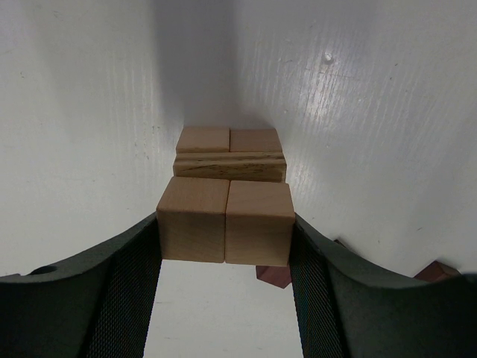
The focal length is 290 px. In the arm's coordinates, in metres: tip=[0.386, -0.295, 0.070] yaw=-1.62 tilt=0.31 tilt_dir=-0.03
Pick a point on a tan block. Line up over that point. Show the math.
Tan block: at (191, 206)
Where the gripper would land: (225, 215)
Offset right in the image ≈ -0.014 m
Offset up in the image ≈ 0.016 m
Image right, in the arm's axes = (cos(yaw), sin(yaw)) = (cos(-1.62), sin(-1.62)) = (-0.049, -0.999)
Image up, in the arm's axes = (-sin(yaw), cos(yaw)) = (0.999, -0.049)
Move = offset right × image right + offset up × image up = -0.014 × (-0.049, -0.999) + 0.016 × (0.999, -0.049) = (0.017, 0.013) m
New position = tip + move = (0.386, -0.295) + (0.017, 0.013) = (0.403, -0.282) m
Distance to move = √(0.017² + 0.013²) = 0.021 m
Lined up already (within 0.02 m)? 0.021 ≥ 0.02, so no
